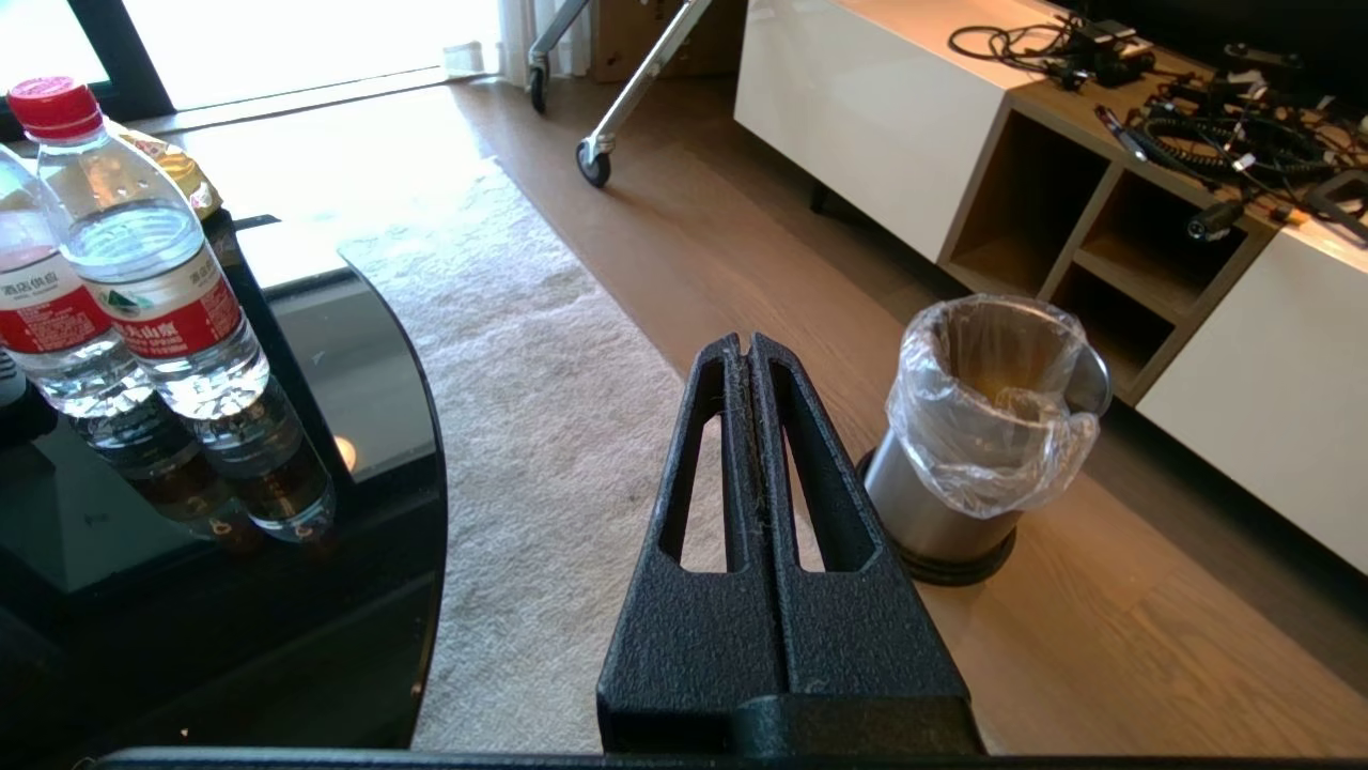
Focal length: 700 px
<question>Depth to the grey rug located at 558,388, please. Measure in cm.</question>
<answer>It's about 107.5 centimeters away.</answer>
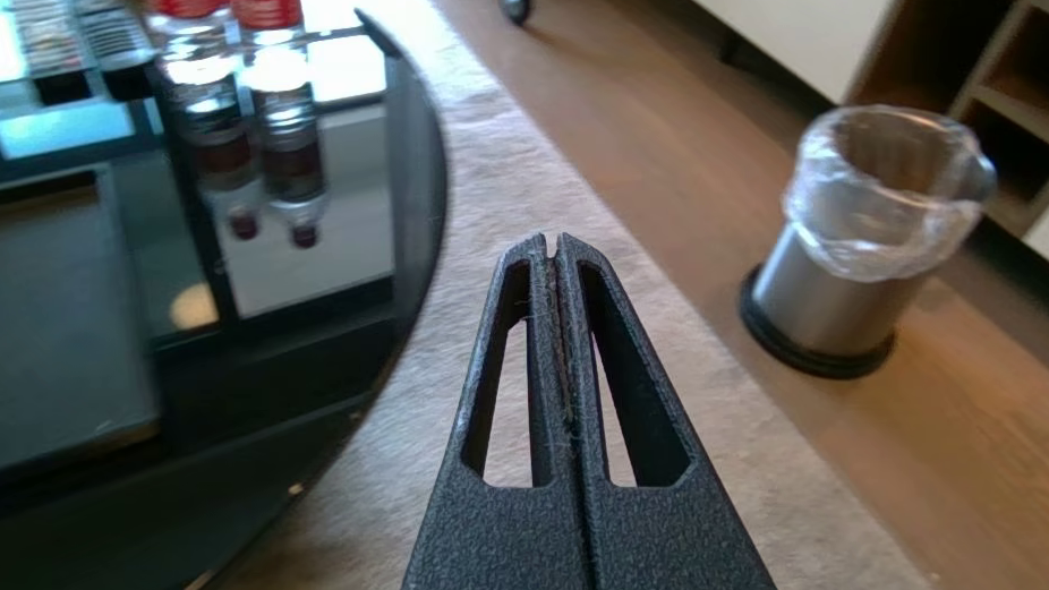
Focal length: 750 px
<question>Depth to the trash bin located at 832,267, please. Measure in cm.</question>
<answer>It's about 85.6 centimeters away.</answer>
